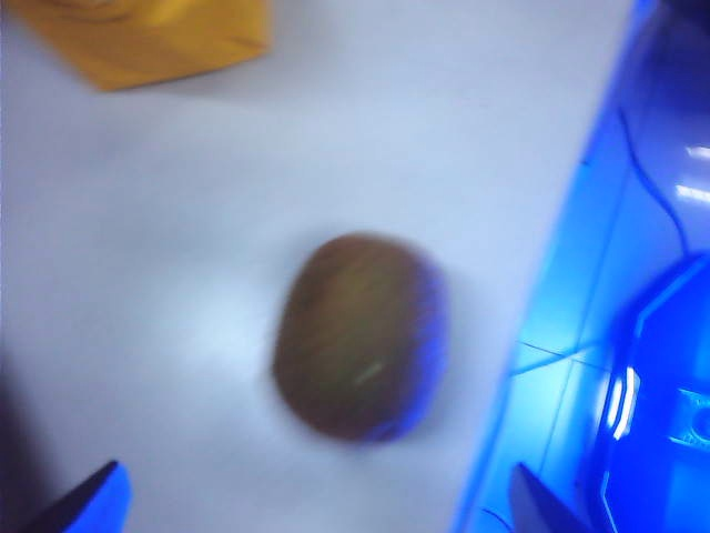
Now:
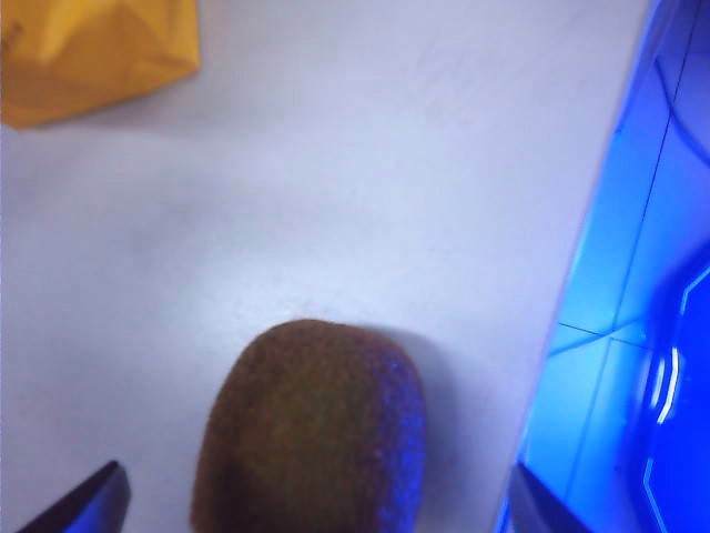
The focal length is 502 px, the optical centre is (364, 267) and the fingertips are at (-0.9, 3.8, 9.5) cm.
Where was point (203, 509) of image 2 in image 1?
[279, 361]
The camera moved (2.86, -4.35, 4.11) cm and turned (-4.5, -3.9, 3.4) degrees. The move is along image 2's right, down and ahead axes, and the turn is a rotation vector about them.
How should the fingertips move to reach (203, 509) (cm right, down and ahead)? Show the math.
In image 1: (279, 361)
Lens distortion: small
With the camera's turn undone = (279, 361) rotated by (4.5, 3.9, -3.4) degrees = (319, 324)
Shift in y = 324 - 509 = -185 px
Pixels from centre = 324 - 267 = 57 px
Depth = (focal length * move down - pixels from centre * move ahead) / shift = (502 * (-4.35) - 57 * 4.11) / (-185) = (-2183.7 - 234.27) / (-185) = -2417.97 / (-185) = 13.1 cm
Right of the camera = (x - centre x) * depth / focal length = (203 - 364) * 13.1 / 502 = -4.2 cm
Down from the camera = (y - centre y) * depth / focal length = (509 - 267) * 13.1 / 502 = 6.3 cm
Offset = (right, down, depth) - fingertips = (-4.2, 6.3, 13.1) - (-0.9, 3.8, 9.5) = (-3.3, 2.5, 3.6) cm
Between the fingers? no
